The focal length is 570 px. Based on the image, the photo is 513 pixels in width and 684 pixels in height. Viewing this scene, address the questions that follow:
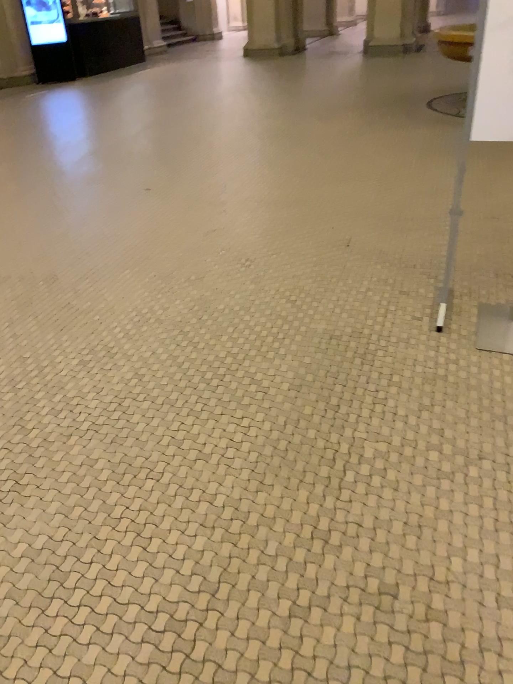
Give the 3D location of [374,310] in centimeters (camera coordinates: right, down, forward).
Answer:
(55, -11, 261)

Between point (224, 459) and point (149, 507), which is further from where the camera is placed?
point (224, 459)

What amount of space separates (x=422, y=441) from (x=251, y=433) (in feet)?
1.86

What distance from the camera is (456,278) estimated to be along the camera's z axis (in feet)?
9.30

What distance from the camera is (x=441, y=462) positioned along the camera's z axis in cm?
177

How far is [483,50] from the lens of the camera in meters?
2.06

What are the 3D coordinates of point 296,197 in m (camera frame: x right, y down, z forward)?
(0.29, -0.97, 4.01)

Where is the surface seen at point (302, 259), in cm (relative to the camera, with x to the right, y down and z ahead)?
(26, -42, 314)

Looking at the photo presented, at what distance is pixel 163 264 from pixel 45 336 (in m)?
0.86

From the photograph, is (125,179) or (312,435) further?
(125,179)

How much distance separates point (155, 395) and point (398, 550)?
3.44ft

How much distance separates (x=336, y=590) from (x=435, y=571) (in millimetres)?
260

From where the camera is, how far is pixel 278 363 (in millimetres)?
2285

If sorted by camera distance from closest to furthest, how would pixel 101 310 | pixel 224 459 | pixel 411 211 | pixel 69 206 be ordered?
1. pixel 224 459
2. pixel 101 310
3. pixel 411 211
4. pixel 69 206

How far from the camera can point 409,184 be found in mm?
4152

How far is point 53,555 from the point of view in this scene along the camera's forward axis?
155 cm

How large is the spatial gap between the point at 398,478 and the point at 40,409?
131cm

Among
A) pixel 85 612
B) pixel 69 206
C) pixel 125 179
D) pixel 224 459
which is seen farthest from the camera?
pixel 125 179

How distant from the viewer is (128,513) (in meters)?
1.66

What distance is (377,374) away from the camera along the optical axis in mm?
2178

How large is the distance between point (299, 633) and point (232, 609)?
0.56ft

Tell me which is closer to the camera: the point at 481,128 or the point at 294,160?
the point at 481,128

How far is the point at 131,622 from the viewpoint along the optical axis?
53.6 inches
